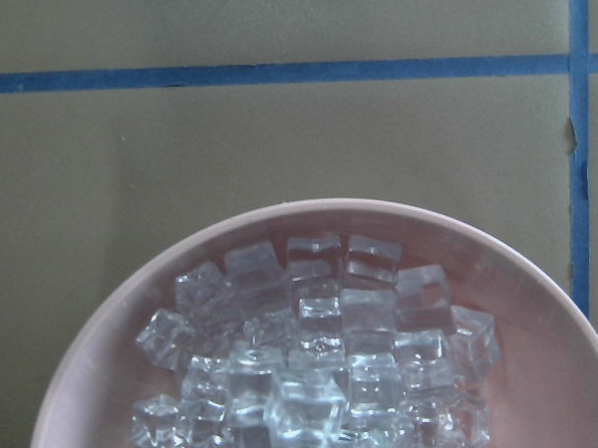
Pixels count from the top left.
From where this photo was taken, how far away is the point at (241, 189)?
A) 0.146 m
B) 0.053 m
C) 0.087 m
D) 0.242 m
D)
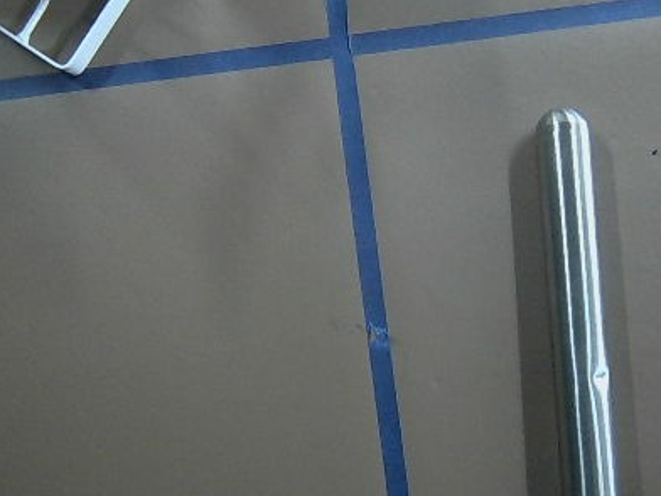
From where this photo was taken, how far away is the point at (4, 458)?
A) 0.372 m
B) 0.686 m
A)
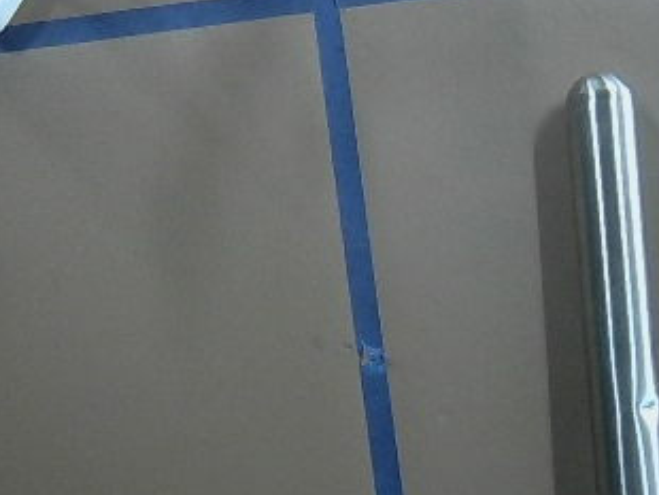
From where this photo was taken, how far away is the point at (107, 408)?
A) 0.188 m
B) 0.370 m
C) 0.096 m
B)
